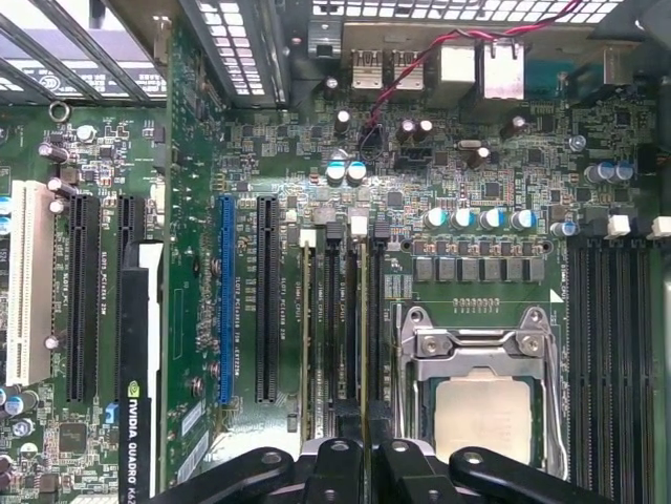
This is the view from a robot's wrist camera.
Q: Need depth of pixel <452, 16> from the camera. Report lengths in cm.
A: 15.5 centimetres, roughly.
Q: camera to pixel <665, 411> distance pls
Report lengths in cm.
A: Estimated at 19.2 centimetres.
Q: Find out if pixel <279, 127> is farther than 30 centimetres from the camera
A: No.
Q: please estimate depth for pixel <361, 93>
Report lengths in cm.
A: Estimated at 18.3 centimetres.
